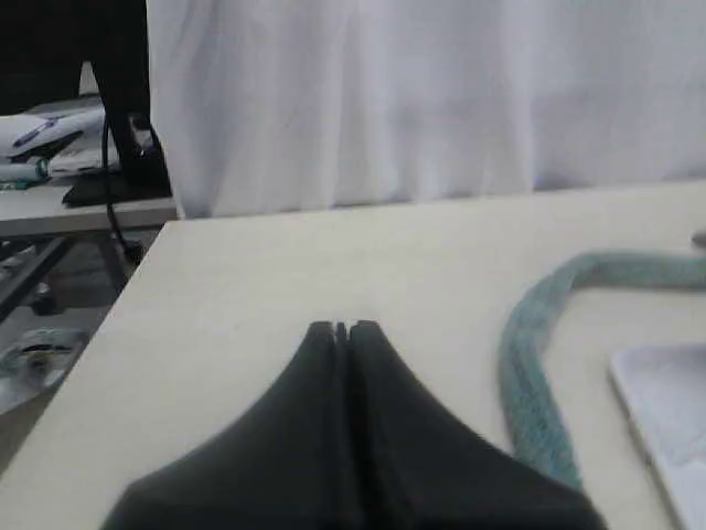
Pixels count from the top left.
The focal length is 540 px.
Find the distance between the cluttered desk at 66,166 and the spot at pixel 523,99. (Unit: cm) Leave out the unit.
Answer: 68.8
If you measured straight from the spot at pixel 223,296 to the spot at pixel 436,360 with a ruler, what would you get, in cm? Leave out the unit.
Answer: 22.5
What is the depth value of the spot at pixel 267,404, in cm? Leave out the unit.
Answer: 8.0
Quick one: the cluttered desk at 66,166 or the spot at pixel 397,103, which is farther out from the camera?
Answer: cluttered desk at 66,166
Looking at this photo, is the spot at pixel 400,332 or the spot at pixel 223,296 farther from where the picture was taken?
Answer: spot at pixel 223,296
